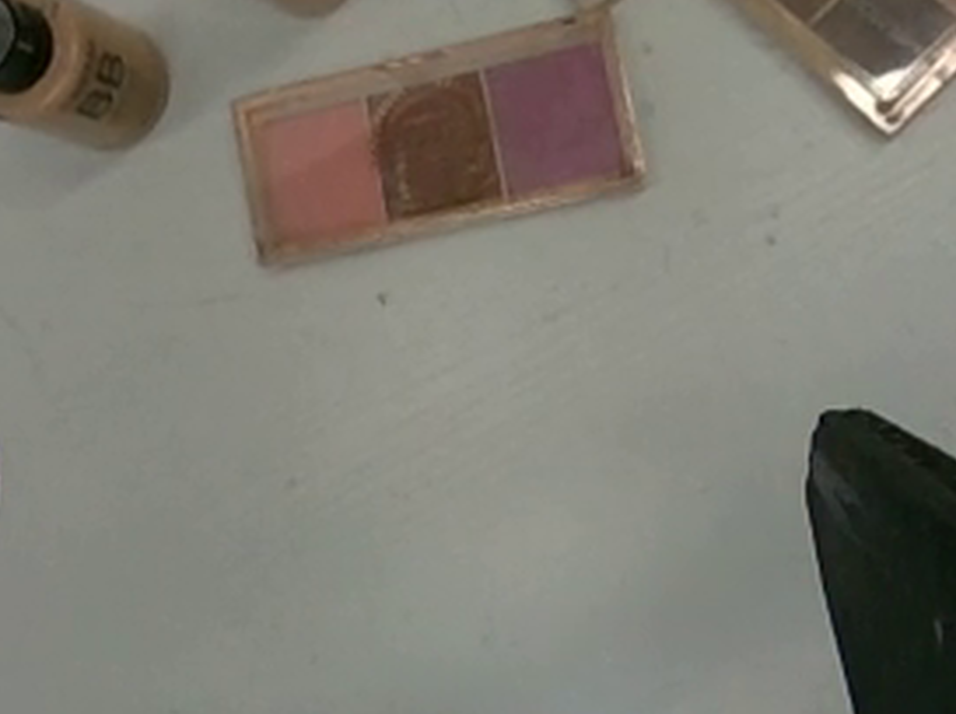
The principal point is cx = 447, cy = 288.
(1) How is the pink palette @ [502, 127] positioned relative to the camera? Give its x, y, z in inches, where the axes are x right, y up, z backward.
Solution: [0.6, 1.6, -14.0]
